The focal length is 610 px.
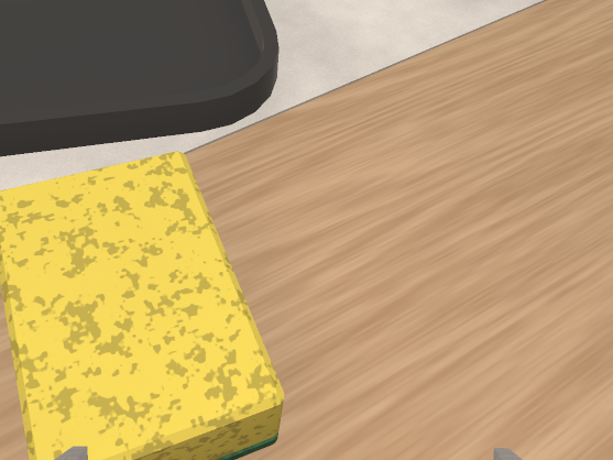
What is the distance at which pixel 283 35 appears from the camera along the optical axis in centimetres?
30.1

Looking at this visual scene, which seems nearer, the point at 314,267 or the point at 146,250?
the point at 146,250

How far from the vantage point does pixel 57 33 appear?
28.1cm

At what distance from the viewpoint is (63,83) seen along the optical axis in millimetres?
261

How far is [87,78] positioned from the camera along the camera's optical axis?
0.26m

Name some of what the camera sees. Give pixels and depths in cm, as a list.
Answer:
- sponge [130, 327]: 16.3 cm

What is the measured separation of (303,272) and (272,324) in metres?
0.02

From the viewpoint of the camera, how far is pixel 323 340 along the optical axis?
203mm

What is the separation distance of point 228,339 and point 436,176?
0.13 meters

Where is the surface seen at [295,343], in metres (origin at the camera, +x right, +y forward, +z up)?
(-0.004, 0.202, -0.038)

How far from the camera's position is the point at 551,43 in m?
0.32

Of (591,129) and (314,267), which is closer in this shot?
(314,267)

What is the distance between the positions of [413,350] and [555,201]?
0.319ft

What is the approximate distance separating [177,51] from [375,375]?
0.17 metres

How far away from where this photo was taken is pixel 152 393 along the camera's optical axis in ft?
0.50

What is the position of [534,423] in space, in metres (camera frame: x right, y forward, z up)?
(0.072, 0.192, -0.061)

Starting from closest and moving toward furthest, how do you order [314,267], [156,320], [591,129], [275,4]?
[156,320]
[314,267]
[591,129]
[275,4]

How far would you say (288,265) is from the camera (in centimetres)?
22.0
